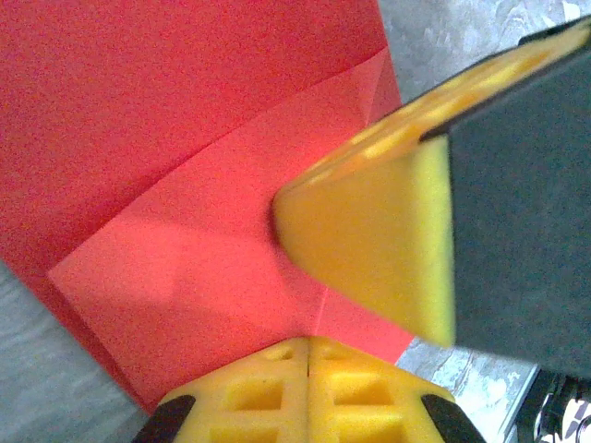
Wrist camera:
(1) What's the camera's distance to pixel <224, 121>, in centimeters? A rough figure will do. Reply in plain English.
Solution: The distance from the camera to pixel <224, 121> is 7 cm.
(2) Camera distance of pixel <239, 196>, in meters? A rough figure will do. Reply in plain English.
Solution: From the lens, pixel <239, 196> is about 0.08 m away.
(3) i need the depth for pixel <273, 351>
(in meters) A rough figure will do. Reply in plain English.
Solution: Pixel <273, 351> has a depth from the camera of 0.08 m.
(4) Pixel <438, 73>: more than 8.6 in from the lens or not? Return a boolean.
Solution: false
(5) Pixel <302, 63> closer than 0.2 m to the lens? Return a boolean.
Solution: true
